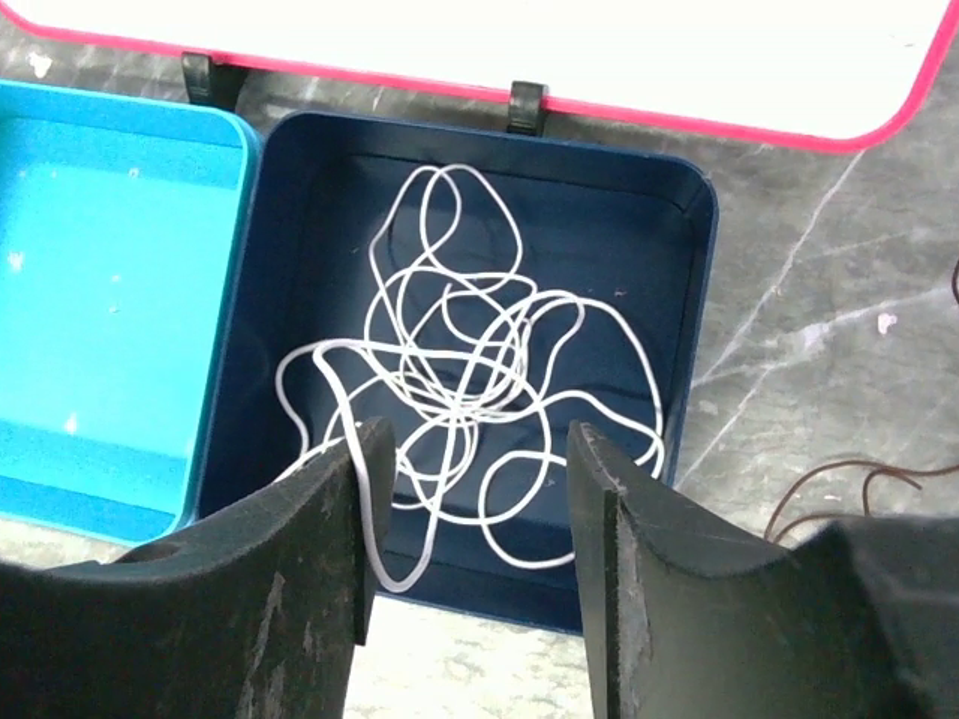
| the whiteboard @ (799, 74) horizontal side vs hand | Right. |
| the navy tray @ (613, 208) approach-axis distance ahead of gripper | 6 in. |
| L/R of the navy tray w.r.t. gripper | Right. |
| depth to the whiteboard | 10 in. |
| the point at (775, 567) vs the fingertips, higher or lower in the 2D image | Lower. |
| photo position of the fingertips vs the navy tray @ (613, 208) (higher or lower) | Lower. |
